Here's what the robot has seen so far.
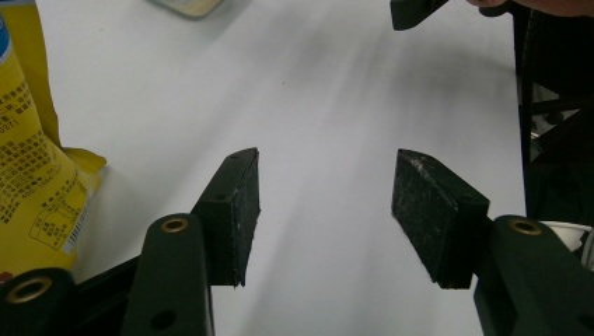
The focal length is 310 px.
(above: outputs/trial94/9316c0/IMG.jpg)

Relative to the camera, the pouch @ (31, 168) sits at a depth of 0.116 m.
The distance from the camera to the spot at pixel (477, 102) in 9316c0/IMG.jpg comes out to 0.296 m.
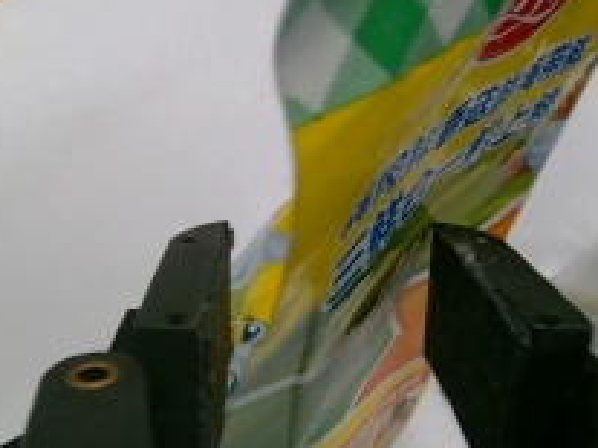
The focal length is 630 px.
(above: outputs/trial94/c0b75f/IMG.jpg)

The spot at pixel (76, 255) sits 0.235 m from the camera.
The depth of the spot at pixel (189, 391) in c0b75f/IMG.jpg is 0.076 m.
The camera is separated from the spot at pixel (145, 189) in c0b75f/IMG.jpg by 0.266 m.
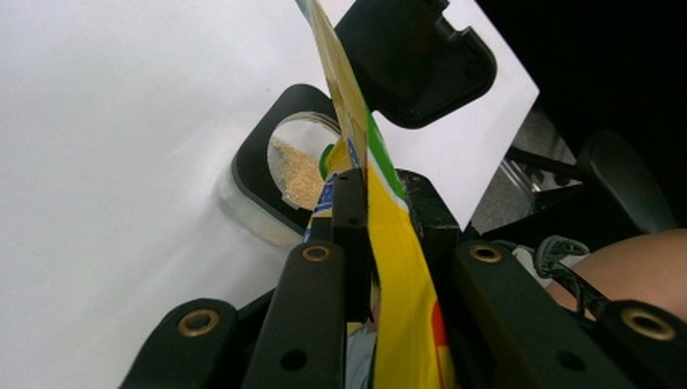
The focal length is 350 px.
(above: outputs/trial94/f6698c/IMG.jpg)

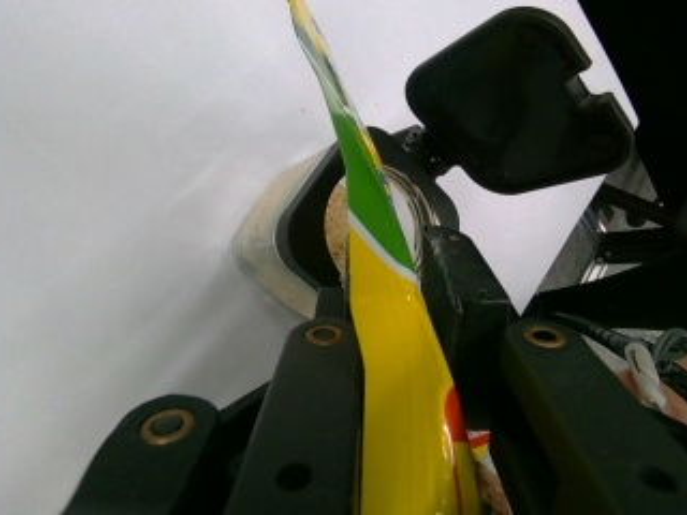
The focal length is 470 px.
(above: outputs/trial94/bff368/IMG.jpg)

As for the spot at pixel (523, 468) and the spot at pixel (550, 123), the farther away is the spot at pixel (550, 123).
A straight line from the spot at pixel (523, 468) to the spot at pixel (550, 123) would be 0.138 m long.
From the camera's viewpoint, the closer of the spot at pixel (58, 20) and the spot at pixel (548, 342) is the spot at pixel (548, 342).
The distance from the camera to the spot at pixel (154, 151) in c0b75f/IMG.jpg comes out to 0.281 m.
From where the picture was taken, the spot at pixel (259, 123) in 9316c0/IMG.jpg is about 0.230 m away.
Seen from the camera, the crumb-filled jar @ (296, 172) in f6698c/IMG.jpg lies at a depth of 0.270 m.
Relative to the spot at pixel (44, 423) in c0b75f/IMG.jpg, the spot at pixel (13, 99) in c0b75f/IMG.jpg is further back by 0.210 m.
